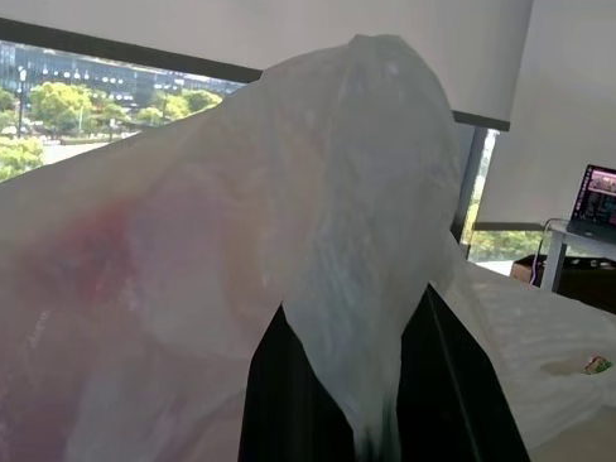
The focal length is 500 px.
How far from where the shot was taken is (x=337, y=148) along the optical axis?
72 millimetres

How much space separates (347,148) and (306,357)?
3.1 cm

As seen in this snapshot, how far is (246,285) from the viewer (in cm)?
10.9

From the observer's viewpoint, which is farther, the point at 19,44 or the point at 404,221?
the point at 19,44

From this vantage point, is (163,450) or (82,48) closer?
(163,450)

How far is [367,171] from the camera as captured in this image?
2.98 inches

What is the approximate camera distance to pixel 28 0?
26.19 inches

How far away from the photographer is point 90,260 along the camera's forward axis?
0.431 ft

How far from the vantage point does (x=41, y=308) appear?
130mm

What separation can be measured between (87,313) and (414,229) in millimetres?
92

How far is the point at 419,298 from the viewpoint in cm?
7.3

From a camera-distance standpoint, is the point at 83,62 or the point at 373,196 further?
the point at 83,62

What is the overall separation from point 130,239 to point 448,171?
0.281 ft

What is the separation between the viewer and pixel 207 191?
12.4 centimetres

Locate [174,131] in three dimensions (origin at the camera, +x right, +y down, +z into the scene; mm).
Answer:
(-37, -28, 138)

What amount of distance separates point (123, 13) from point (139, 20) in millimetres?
26

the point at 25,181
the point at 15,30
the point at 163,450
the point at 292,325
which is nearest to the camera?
the point at 292,325

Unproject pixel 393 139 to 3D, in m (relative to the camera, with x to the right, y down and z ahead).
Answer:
(0.014, -0.015, 0.079)

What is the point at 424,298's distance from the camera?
2.89 inches

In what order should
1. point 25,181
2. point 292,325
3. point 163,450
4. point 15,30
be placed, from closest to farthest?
point 292,325, point 163,450, point 25,181, point 15,30

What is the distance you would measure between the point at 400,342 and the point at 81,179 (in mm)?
108

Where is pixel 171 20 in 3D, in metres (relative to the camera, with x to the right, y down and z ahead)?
(-0.217, -0.336, 0.769)

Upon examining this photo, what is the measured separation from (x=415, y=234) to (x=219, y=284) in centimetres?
5.4
